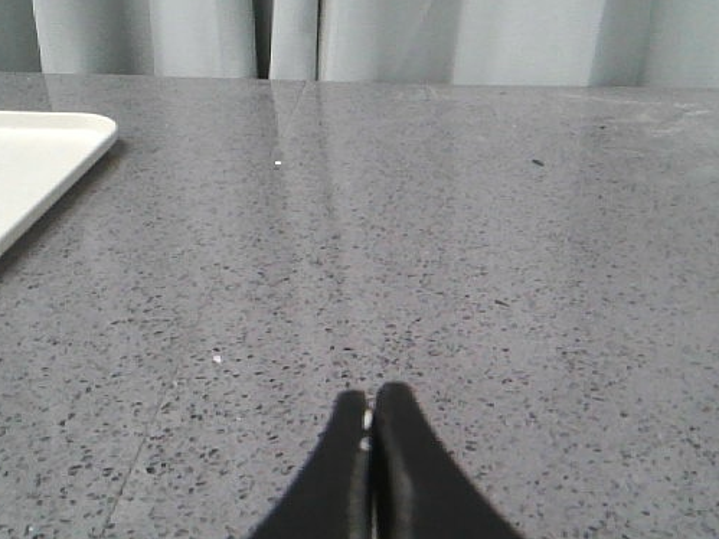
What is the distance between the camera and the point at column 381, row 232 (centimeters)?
35
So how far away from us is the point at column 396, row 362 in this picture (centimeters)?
26
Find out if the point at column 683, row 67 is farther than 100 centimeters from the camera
No.
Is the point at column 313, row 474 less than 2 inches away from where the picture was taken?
No.
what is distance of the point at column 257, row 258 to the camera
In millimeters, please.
325
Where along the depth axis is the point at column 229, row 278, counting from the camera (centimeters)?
31
